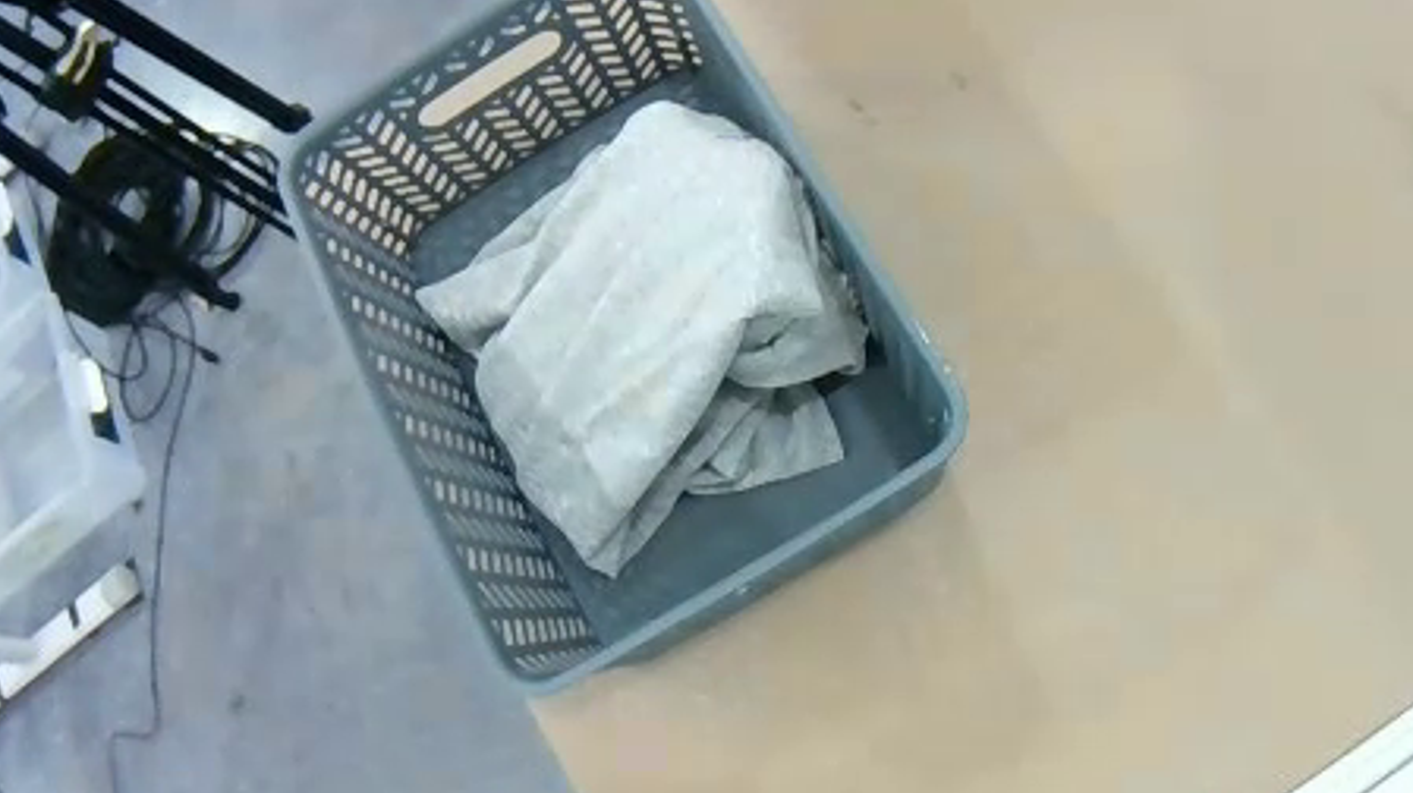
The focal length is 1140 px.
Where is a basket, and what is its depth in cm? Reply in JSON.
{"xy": [410, 177], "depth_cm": 56.9}
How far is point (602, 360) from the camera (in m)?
0.51
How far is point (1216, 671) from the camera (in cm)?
54.1
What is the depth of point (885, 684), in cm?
55.7
